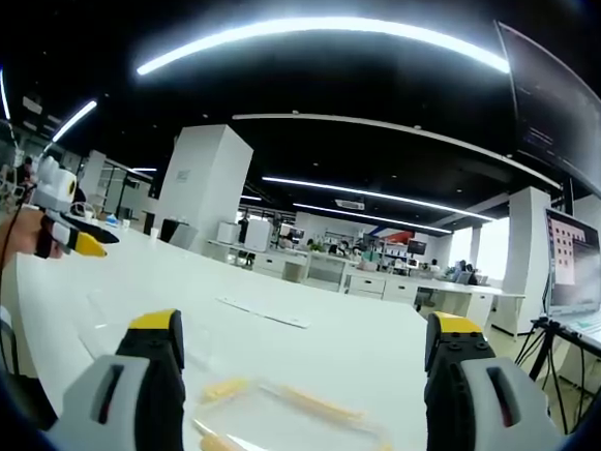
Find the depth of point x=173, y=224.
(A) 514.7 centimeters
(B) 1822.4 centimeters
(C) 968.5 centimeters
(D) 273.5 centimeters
D
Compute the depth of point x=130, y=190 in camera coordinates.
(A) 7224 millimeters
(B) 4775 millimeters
B
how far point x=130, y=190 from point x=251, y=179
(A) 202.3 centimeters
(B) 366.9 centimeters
B
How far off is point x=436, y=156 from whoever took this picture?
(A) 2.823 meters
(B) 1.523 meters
A
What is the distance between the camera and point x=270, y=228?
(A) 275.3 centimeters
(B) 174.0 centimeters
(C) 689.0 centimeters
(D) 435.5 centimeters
A
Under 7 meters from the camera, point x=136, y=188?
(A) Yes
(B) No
A
